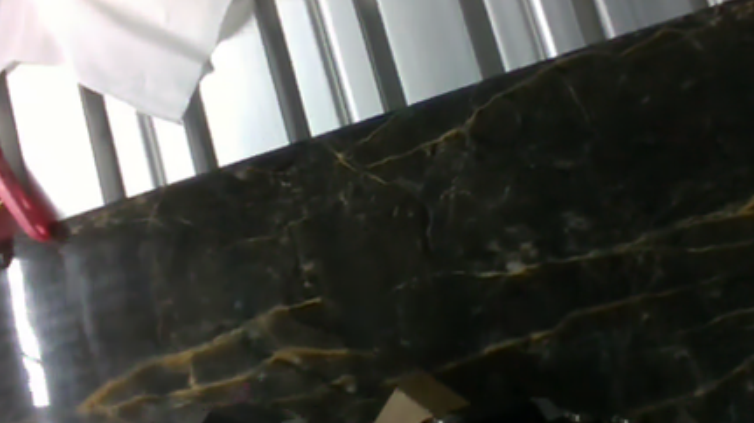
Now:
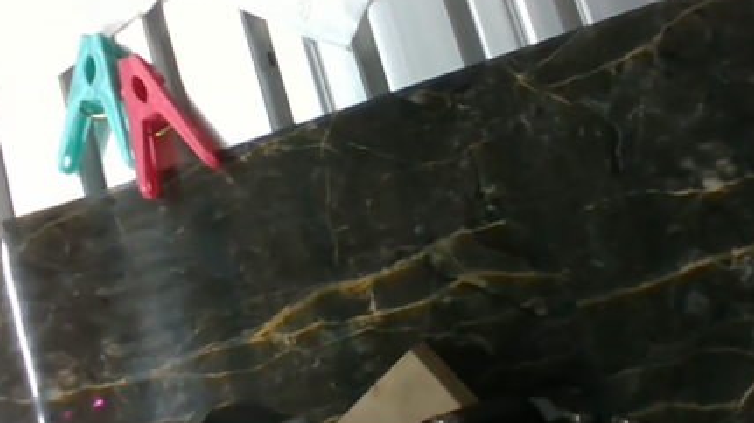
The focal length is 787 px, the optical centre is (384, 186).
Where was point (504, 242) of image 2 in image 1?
[318, 319]
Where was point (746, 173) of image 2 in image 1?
[547, 258]
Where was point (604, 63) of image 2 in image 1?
[419, 144]
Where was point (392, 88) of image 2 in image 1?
[220, 163]
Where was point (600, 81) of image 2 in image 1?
[415, 162]
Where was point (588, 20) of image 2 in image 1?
[407, 100]
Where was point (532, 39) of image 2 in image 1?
[355, 118]
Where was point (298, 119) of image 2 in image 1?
[129, 193]
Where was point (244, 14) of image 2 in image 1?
[82, 88]
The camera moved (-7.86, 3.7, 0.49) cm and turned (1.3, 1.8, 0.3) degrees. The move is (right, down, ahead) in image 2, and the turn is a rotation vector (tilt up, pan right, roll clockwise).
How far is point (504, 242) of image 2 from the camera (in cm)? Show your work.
In image 1: (318, 319)
Lens distortion: small
With the camera's turn undone = (318, 319) rotated by (-1.3, -1.8, -0.3) degrees = (293, 338)
Parallax in x = 293 - 504 = -211 px
Pixels from centre = 293 - 384 = -91 px
Depth = (focal length · move right - pixels from centre · move ahead) / parallax = (787 · (-7.86) - (-91) · 0.49) / (-211) = (-6185.82 - (-44.59)) / (-211) = -6141.23 / (-211) = 29.1 cm
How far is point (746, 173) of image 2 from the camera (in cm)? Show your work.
In image 1: (547, 258)
Lens distortion: small
With the camera's turn undone = (547, 258) rotated by (-1.3, -1.8, -0.3) degrees = (522, 275)
Parallax in x = 522 - 746 = -224 px
Pixels from centre = 522 - 384 = 138 px
Depth = (focal length · move right - pixels from centre · move ahead) / parallax = (787 · (-7.86) - 138 · 0.49) / (-224) = (-6185.82 - 67.62) / (-224) = -6253.44 / (-224) = 27.9 cm
